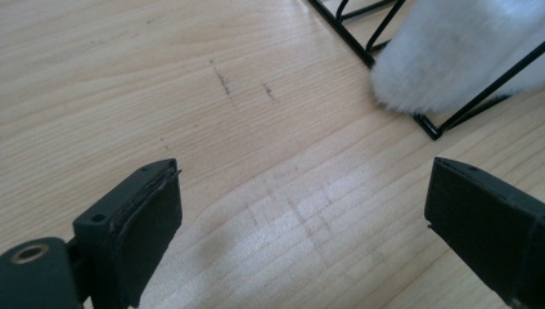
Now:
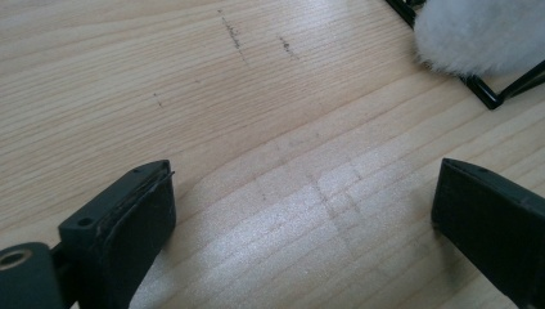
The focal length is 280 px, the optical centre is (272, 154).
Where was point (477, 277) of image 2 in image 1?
[420, 276]
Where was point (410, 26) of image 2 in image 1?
[370, 70]
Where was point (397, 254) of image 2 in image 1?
[360, 262]
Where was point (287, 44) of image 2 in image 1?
[269, 89]
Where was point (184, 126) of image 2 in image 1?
[188, 165]
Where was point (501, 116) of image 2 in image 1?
[442, 145]
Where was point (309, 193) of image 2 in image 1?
[290, 217]
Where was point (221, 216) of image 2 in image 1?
[222, 239]
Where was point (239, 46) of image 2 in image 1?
[229, 93]
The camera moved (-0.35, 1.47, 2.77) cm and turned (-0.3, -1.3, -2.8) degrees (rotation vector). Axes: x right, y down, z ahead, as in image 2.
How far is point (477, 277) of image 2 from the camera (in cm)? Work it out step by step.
Same point in image 1: (420, 276)
Lens distortion: small
Corrected for the turn = (420, 276) rotated by (0.3, 1.3, 2.8) degrees = (422, 283)
Disparity in x = 422 - 477 = -55 px
Pixels from centre = 422 - 272 = 150 px
Depth = (focal length · move right - pixels from centre · move ahead) / disparity = (280 · (-0.35) - 150 · 2.77) / (-55) = (-98 - 415.5) / (-55) = -513.5 / (-55) = 9.3 cm
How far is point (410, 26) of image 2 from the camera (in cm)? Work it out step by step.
Same point in image 1: (370, 70)
Lens distortion: small
Corrected for the turn = (370, 70) rotated by (0.3, 1.3, 2.8) degrees = (381, 73)
Disparity in y = 73 - 26 = 47 px
Pixels from centre = 73 - 154 = -81 px
Depth = (focal length · move down - pixels from centre · move ahead) / disparity = (280 · 1.47 - (-81) · 2.77) / 47 = (411.6 - (-224.37)) / 47 = 635.97 / 47 = 13.5 cm
